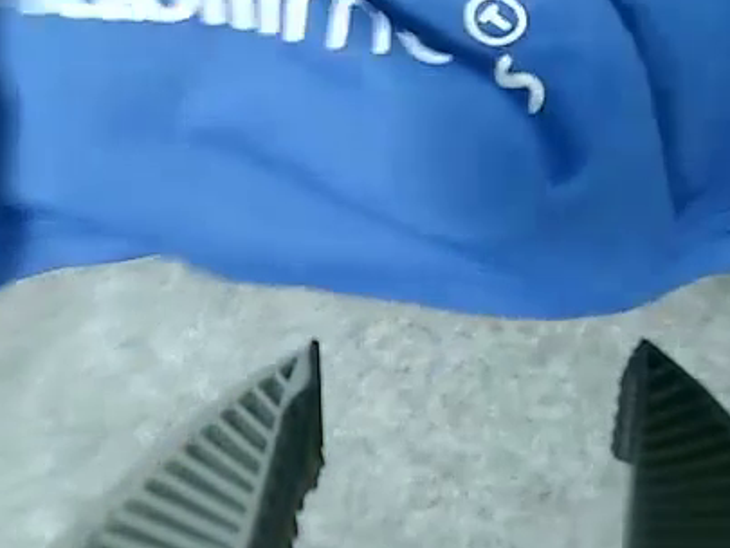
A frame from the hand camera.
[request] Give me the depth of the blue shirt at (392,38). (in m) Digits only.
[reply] 0.155
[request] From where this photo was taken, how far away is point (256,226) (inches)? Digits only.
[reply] 7.1
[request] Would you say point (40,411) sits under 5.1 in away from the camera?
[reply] No.
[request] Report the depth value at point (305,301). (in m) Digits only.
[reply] 0.215
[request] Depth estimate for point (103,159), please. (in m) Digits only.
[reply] 0.182
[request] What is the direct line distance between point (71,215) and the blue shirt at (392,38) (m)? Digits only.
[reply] 0.090
